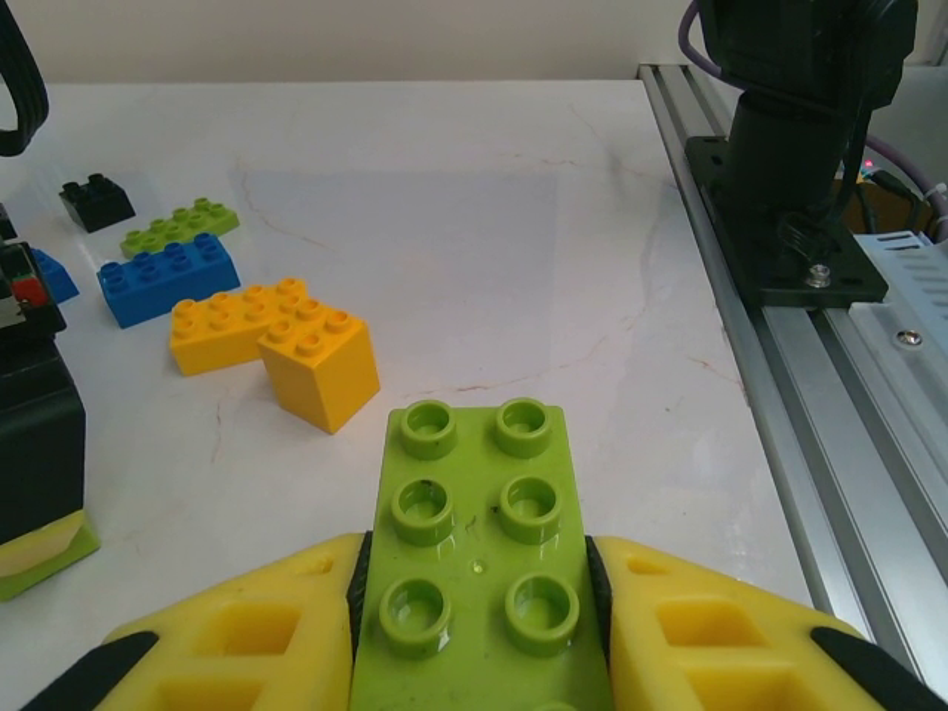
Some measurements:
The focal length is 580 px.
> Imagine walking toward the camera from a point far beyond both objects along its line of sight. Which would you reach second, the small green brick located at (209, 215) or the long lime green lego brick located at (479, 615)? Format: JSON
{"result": "the long lime green lego brick"}
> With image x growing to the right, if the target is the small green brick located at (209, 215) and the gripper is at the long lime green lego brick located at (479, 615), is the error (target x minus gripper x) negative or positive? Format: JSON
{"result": "negative"}
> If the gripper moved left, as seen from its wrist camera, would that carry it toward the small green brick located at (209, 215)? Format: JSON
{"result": "yes"}
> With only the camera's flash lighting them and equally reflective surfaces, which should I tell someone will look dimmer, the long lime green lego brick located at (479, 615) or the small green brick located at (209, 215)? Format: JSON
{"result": "the small green brick"}
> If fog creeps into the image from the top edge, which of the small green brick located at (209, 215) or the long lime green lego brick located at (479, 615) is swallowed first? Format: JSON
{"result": "the small green brick"}
